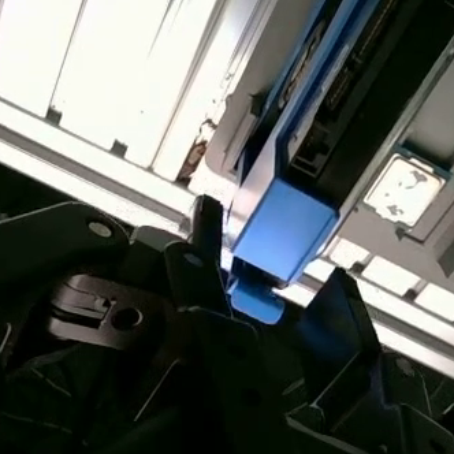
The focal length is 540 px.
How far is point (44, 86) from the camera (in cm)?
29.4
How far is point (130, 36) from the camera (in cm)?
27.7
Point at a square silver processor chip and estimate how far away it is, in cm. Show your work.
Position in the image: (409, 183)
Edge pixels: (386, 218), (422, 163)
Apparent span = sqrt((422 - 386)**2 + (218 - 163)**2) = 66 px
Actual span ~ 3.3 cm
Depth = focal length * actual span / apparent span = 540 * 3.3 / 66 = 27.0 cm
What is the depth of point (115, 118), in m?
0.300
